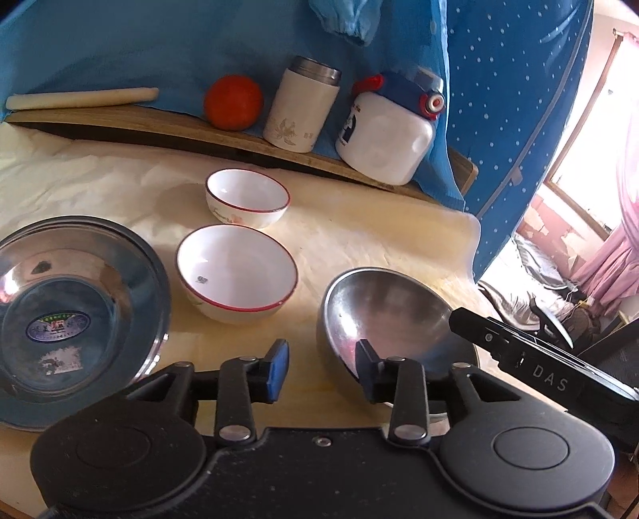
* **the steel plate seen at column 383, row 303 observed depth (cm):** 21.6
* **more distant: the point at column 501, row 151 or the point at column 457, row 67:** point at column 501, row 151
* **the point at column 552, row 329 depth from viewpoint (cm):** 72.7
